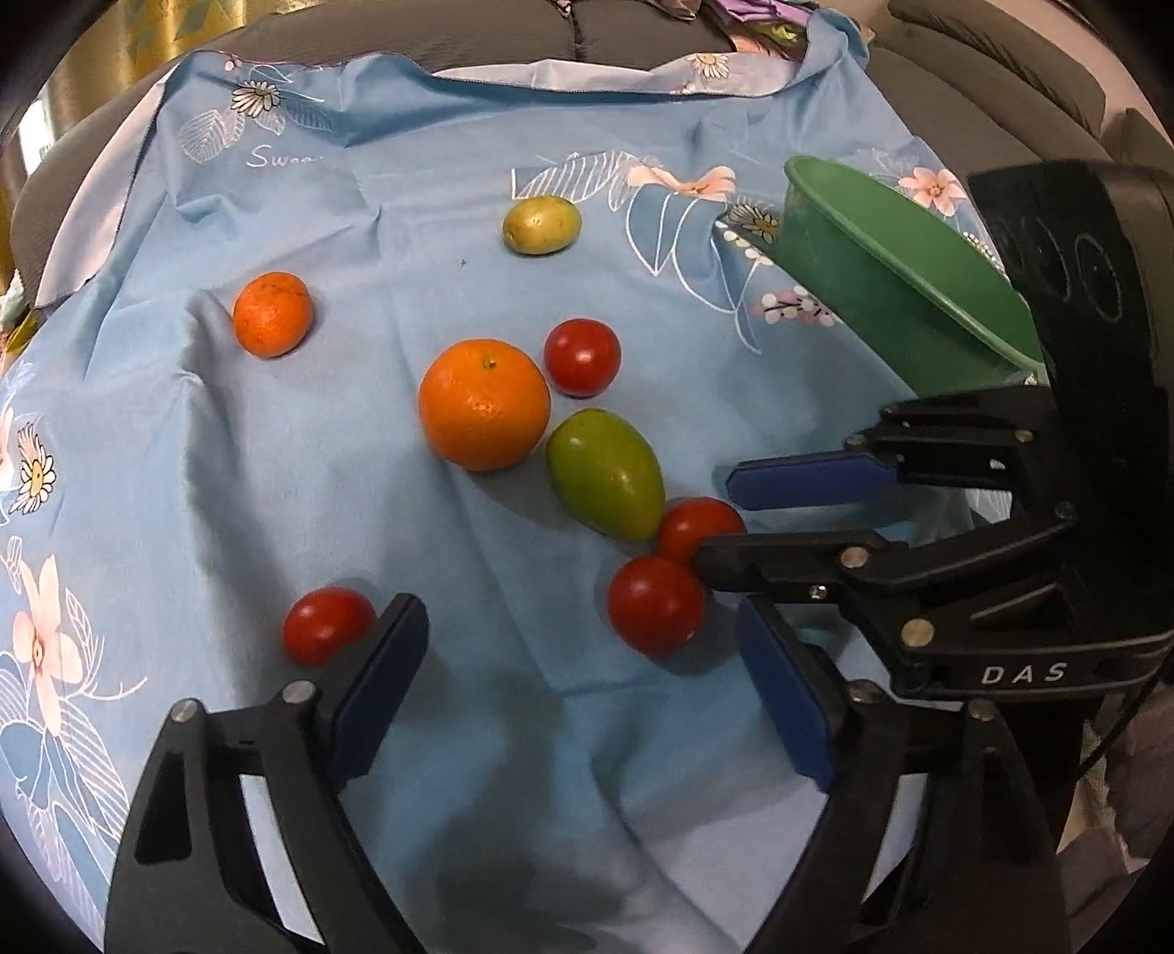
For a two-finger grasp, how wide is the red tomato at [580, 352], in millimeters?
I'd say 30 millimeters.
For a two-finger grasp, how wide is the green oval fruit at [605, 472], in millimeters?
I'd say 46 millimeters.
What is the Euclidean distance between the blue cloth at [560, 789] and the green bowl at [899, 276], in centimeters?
roughly 22.3 centimeters
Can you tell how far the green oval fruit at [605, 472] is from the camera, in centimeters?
About 13.7 centimeters.
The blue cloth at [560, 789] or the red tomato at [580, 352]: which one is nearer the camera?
The blue cloth is nearer the lens.
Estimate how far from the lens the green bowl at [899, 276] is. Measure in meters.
0.146 meters or so.
